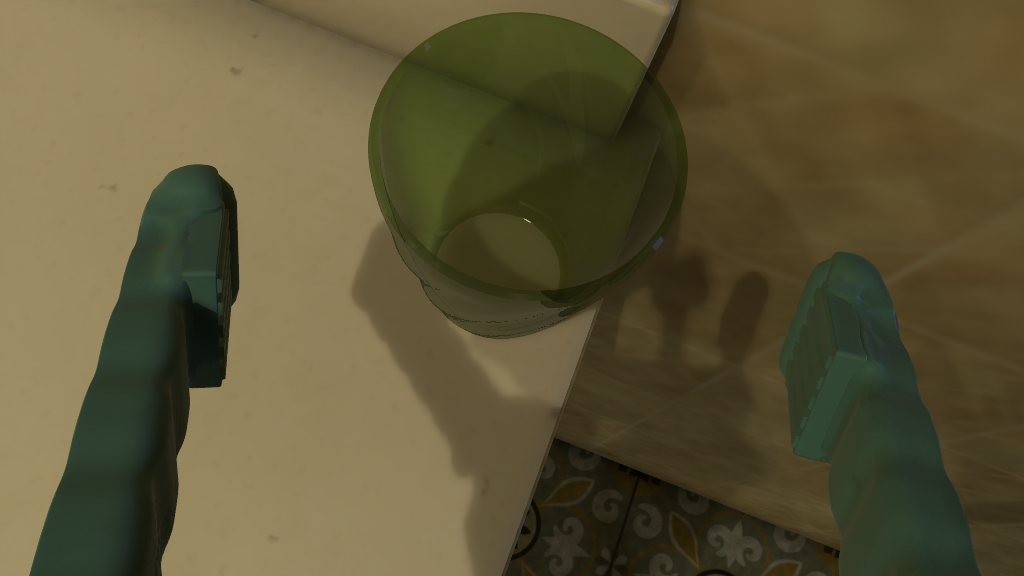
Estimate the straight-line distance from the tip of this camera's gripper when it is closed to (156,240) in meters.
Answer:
0.076

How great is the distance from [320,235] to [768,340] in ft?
1.025

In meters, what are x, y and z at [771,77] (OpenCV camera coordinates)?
(0.093, -0.075, 0.277)

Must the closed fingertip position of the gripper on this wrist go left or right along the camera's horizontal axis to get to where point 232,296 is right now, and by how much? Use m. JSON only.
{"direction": "left", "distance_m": 0.063}

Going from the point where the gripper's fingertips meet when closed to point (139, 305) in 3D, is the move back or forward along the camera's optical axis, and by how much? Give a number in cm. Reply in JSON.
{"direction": "back", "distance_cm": 5.2}

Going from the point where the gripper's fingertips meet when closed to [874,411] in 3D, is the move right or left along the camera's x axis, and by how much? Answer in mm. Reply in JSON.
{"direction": "right", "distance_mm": 58}

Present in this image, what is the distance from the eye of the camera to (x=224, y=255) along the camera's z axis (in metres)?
0.144

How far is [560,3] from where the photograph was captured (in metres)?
0.257

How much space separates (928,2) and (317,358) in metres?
0.227

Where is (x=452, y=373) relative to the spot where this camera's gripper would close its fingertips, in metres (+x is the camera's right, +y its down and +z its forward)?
(-0.024, 0.035, 0.106)

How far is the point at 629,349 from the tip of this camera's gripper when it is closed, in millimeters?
444

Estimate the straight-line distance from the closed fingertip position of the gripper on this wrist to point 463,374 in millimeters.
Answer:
114

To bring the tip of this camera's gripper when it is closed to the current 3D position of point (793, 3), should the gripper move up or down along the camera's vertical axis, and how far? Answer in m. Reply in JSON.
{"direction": "up", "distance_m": 0.086}

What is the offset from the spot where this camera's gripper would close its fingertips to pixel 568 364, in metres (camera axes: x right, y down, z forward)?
(0.019, 0.032, 0.112)

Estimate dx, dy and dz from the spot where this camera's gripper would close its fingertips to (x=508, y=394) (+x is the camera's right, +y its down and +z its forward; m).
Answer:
(-0.004, 0.043, 0.106)

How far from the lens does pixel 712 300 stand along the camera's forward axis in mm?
468

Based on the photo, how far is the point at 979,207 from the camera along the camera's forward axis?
30.0 centimetres

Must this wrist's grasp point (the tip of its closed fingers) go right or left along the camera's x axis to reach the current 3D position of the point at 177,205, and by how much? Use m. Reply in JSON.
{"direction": "left", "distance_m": 0.067}

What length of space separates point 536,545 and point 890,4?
89.7 cm

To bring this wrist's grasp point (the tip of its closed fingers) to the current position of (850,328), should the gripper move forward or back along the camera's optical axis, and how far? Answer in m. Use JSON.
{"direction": "back", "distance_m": 0.028}
